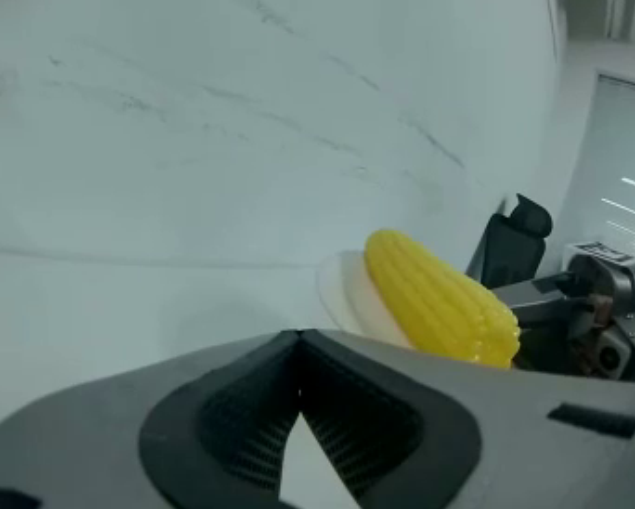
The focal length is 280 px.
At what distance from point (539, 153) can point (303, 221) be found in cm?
234.1

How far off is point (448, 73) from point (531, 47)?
92.4cm

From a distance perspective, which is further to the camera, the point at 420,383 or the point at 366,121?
the point at 366,121

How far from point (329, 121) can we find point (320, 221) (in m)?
0.16

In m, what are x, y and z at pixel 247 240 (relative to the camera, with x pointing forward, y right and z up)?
(0.379, -0.095, 0.018)

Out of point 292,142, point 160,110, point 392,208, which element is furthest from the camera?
point 392,208

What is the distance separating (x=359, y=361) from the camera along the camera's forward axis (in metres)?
0.09

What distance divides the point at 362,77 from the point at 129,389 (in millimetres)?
443

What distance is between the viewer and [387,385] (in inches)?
3.03

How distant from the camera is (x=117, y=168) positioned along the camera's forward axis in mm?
225

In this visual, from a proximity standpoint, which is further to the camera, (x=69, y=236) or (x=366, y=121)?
(x=366, y=121)

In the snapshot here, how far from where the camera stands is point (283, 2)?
23.6 cm

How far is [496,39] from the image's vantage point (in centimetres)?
61.7

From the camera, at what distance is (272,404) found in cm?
9.6

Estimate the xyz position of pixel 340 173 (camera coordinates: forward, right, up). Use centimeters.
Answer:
(43.7, 3.9, 12.9)

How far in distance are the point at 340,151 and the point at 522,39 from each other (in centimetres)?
108.5

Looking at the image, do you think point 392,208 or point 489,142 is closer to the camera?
point 392,208

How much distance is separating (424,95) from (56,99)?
1.930ft

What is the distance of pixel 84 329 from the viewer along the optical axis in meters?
0.20

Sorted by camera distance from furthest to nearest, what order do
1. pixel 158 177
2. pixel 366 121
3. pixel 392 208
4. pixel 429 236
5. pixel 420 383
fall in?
1. pixel 429 236
2. pixel 392 208
3. pixel 366 121
4. pixel 158 177
5. pixel 420 383

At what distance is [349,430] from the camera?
90 mm

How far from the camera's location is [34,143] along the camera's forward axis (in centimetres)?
16.3

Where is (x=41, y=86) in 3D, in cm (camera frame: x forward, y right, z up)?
(14.3, -23.3, 13.0)
